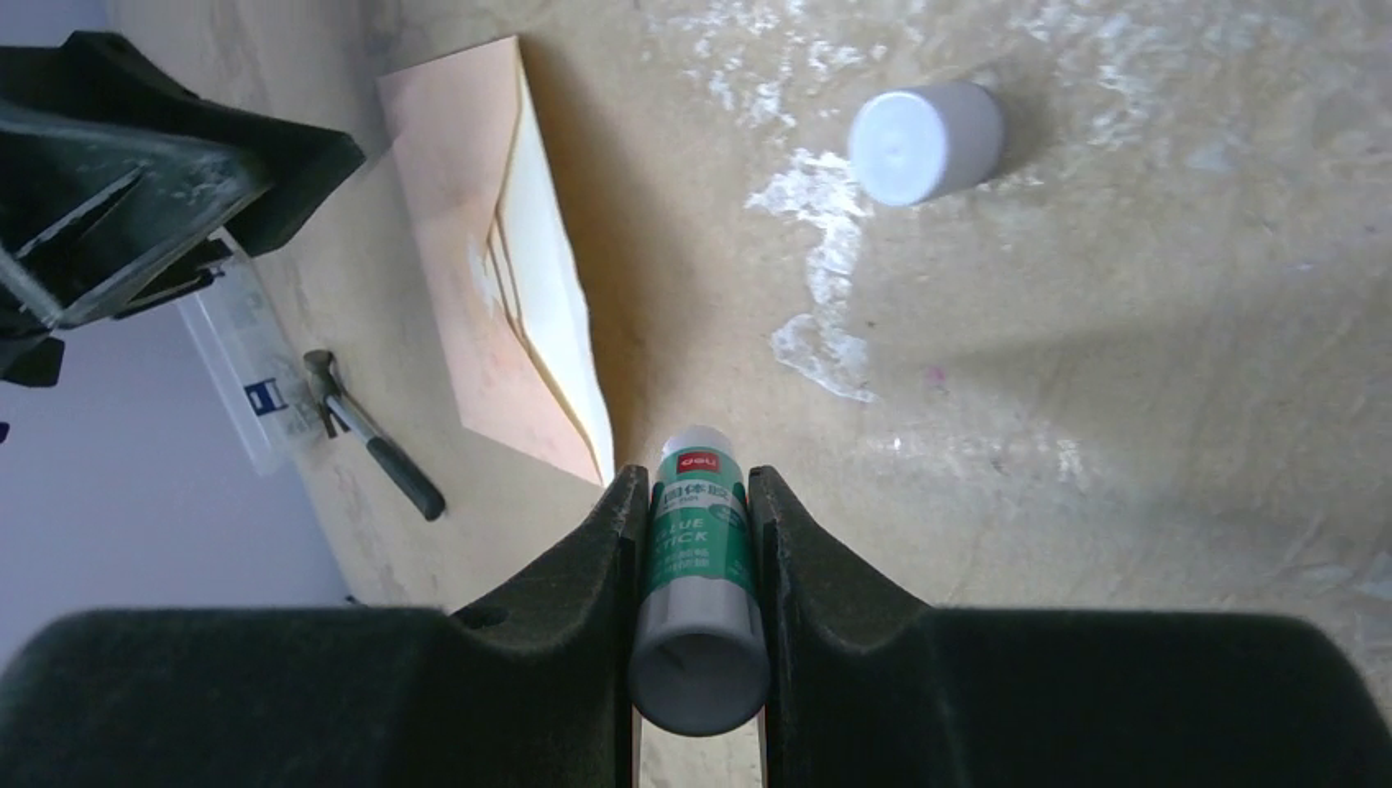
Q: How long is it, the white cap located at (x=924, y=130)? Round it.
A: 0.03 metres
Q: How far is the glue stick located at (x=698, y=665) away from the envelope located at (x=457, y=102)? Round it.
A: 0.24 metres
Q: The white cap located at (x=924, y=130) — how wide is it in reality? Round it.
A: 0.02 metres
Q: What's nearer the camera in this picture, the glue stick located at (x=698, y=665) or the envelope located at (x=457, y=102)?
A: The glue stick
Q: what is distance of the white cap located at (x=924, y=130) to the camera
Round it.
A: 0.12 metres
